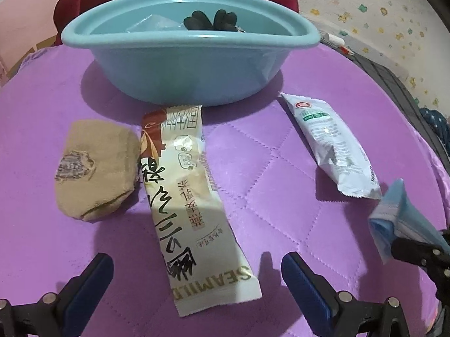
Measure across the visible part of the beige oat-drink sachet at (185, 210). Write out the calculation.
Actual size ~ 4.7 cm
Opposite edges: (152, 219), (221, 201)
Size in the image = sqrt((221 - 152)**2 + (219 - 201)**2) = 71 px
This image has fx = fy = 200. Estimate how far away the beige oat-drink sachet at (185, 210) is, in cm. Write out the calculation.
Distance from the camera = focal length * actual size / size in the image = 200 * 4.7 / 71 = 13.2 cm
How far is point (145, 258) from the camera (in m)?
0.128
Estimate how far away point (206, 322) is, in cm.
11.2
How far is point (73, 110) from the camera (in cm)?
18.4
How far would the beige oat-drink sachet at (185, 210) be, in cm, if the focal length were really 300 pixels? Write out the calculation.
Distance from the camera = focal length * actual size / size in the image = 300 * 4.7 / 71 = 19.9 cm
